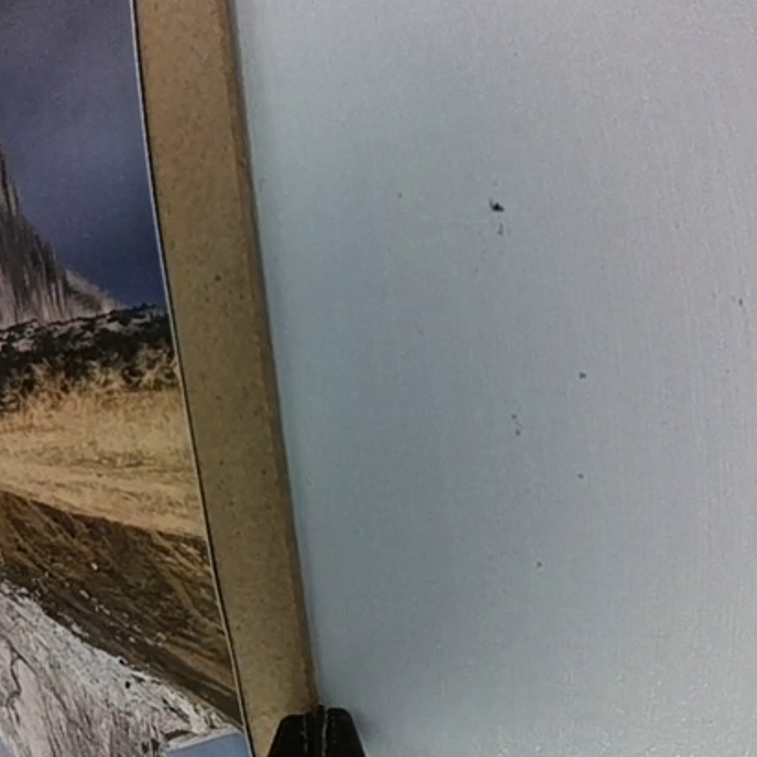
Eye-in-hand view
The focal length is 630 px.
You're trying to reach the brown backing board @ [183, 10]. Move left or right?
Left.
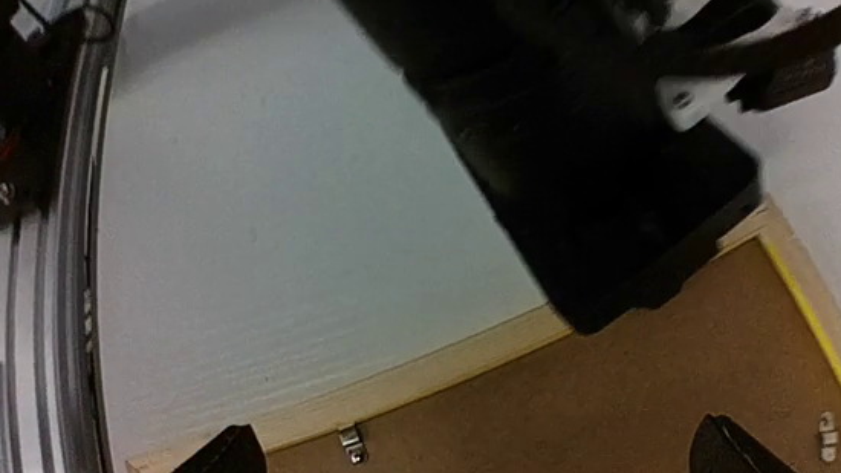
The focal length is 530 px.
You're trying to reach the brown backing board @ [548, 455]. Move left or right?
Right.
